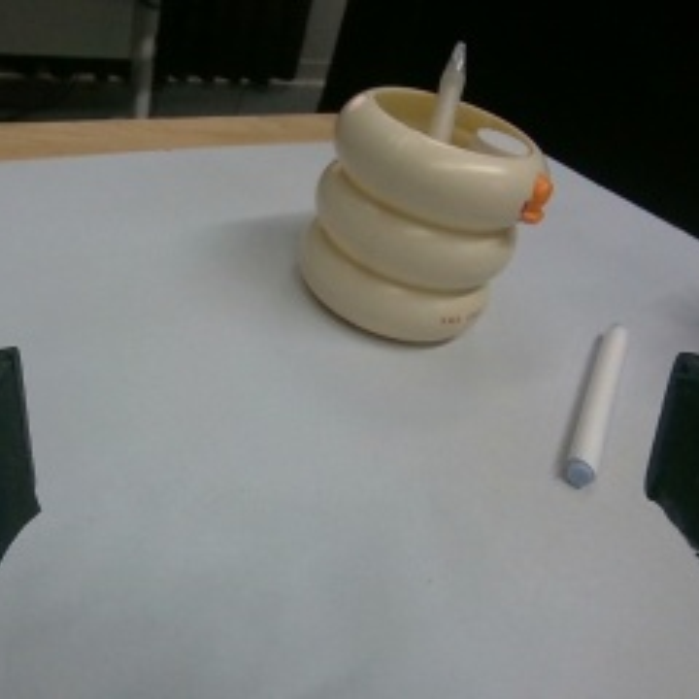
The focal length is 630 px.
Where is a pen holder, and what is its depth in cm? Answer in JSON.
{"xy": [426, 199], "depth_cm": 26.6}
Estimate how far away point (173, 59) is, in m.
2.37
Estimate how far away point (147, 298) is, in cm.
29.7
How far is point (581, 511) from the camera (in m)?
0.26
